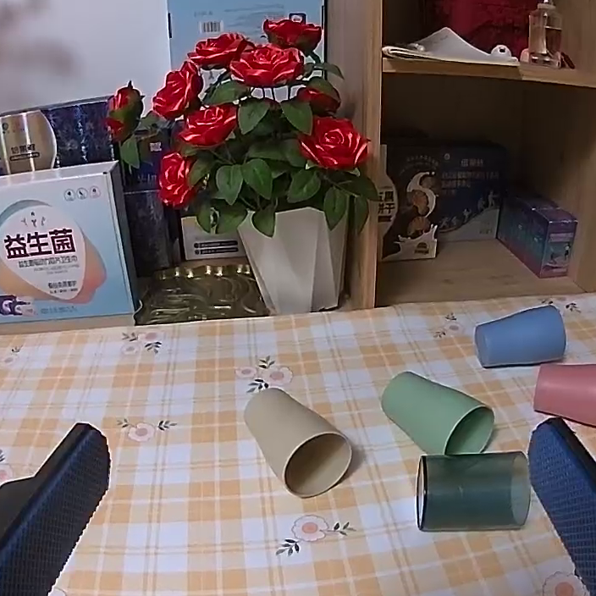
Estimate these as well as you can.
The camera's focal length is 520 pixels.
In the camera view, which way is the pink cup seen at <584, 394> from the white flower pot seen at <298, 264>: left or right?
right
The teal cup seen at <438, 416> is the target. Which way does the white flower pot seen at <298, 264> have to move in the image to reach it, right or left?
right
Is the 4.1 inches finger gap wide enough to fit the teal cup seen at <438, 416>?
Yes
Does the pink cup seen at <584, 394> need to move down or up in the image so that it reaches the white flower pot seen at <298, 264>?
up
